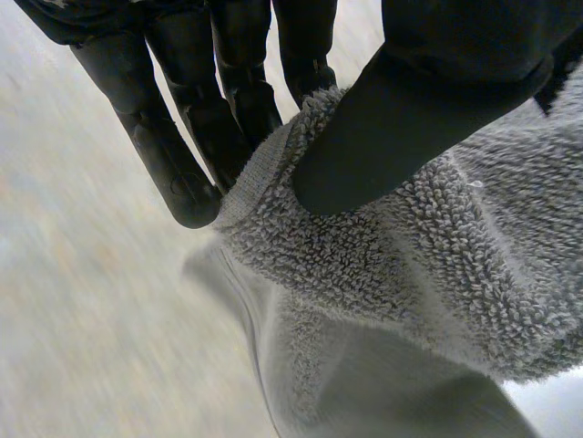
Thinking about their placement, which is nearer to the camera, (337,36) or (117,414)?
(117,414)

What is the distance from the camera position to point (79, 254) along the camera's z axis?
0.575 m

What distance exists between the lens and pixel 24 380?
52.3cm

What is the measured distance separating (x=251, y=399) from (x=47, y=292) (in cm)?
36.9

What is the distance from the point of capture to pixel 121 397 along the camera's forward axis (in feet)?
1.807

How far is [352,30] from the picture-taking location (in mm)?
815

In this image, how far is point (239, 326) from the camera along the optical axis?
620mm

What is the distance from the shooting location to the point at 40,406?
52.2cm

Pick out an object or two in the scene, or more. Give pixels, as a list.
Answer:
- towel [401,265]

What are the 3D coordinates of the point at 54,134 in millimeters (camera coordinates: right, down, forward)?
(-403, -148, 600)

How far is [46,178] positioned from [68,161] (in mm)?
44

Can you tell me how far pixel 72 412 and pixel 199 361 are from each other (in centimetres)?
19.4

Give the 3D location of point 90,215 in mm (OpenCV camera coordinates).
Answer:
(-335, -10, 591)

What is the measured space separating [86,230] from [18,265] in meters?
0.106

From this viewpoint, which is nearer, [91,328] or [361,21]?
[91,328]

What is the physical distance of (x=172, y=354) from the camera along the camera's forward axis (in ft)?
1.910

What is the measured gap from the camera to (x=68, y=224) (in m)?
0.579
